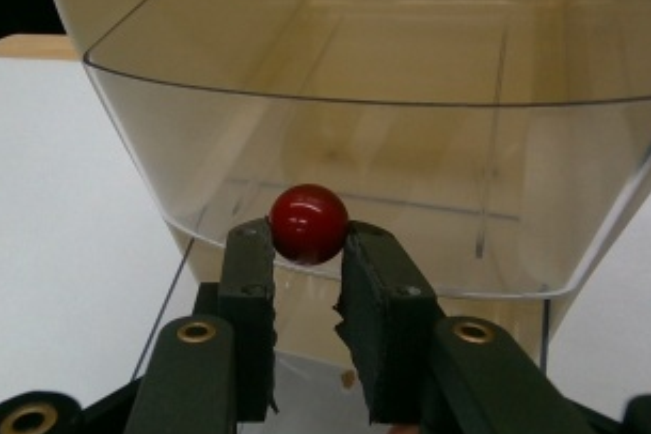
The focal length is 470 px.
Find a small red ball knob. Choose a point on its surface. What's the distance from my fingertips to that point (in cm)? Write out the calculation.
Where the fingertips would meet: at (307, 257), depth ≈ 11.2 cm
Small red ball knob: at (308, 223), depth ≈ 9.9 cm
Ahead = object depth − fingertip depth = 9.9 − 11.2 = -1.3 cm
Right of the fingertips ≈ -0.1 cm
Down from the fingertips ≈ -0.8 cm
Distance = √(ahead² + right² + down²) = √((-1.3)² + (-0.1)² + (-0.8)²) = 1.5 cm
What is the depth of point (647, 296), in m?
0.214
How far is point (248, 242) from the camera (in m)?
0.093
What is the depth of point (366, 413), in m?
0.204
